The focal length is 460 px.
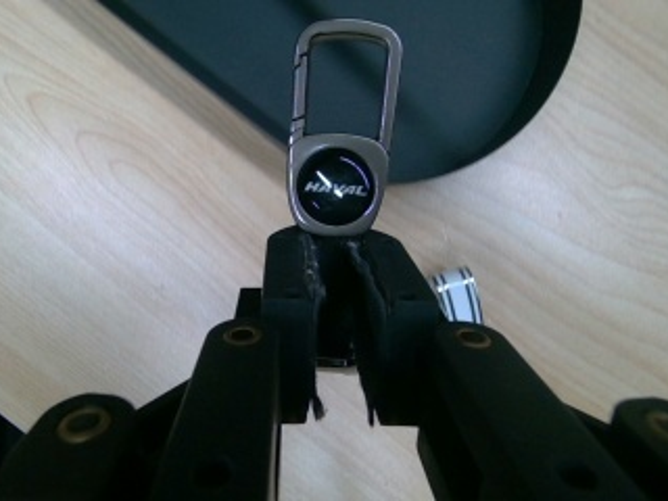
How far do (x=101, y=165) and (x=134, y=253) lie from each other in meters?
0.05

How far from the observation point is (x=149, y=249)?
218 millimetres

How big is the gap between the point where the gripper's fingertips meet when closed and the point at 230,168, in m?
0.13

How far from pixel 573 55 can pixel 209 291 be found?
21.0 centimetres

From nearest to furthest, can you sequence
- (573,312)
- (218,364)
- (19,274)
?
1. (218,364)
2. (19,274)
3. (573,312)

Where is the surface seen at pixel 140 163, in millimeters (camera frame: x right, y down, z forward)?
(-95, -42, 214)

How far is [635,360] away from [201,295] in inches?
8.68

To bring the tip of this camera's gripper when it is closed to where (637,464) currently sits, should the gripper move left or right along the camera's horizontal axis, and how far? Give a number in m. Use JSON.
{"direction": "right", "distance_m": 0.038}

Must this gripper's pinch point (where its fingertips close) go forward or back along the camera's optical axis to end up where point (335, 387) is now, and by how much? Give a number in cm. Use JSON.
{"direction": "forward", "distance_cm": 11.7}

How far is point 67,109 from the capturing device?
0.687ft

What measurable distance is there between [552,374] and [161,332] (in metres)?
0.20

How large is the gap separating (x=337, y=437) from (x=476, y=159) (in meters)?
0.15

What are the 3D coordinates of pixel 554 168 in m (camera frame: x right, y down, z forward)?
(0.107, -0.040, 0.231)

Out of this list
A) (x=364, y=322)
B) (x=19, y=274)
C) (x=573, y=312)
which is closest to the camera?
(x=364, y=322)

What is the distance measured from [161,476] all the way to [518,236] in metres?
0.22

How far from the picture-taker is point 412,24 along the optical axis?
0.22m

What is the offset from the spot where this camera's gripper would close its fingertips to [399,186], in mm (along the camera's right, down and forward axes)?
(33, -38, 113)

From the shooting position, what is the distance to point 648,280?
9.40 inches

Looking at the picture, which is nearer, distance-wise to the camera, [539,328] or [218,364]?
[218,364]

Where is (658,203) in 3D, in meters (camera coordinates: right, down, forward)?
(0.159, -0.023, 0.236)

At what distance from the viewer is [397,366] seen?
0.08 m

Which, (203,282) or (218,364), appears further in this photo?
(203,282)

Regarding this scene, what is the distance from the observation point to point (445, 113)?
22.4 centimetres

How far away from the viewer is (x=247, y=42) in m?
0.21

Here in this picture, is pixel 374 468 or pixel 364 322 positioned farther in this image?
pixel 374 468

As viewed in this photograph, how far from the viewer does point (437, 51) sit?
0.22 m

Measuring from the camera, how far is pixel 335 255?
0.10m
